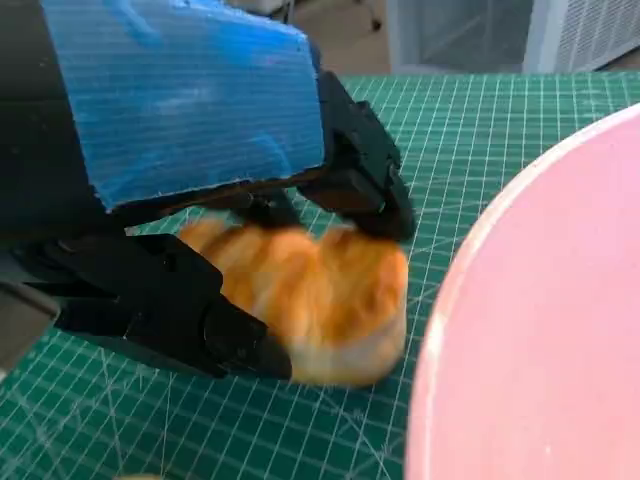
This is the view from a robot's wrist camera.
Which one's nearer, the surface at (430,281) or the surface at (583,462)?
Of the surface at (430,281) and the surface at (583,462), the lower depth value goes to the surface at (583,462).
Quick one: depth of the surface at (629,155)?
The image puts the surface at (629,155) at a depth of 9.3 cm.
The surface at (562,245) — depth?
Along the camera's viewing axis, the surface at (562,245) is 9.7 cm out.
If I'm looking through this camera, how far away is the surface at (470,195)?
The camera's distance to the surface at (470,195) comes out to 21.3 cm.
